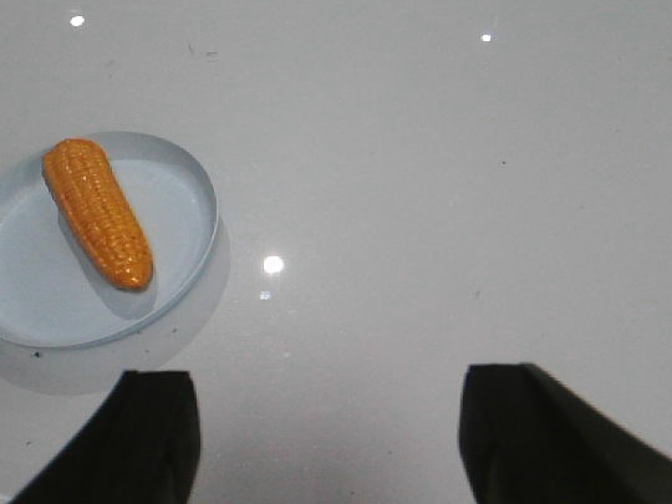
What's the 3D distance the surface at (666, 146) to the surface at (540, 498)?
18 inches
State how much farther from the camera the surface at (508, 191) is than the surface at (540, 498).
14 inches
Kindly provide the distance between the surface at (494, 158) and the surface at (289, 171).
6 inches
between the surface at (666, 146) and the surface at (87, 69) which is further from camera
the surface at (87, 69)
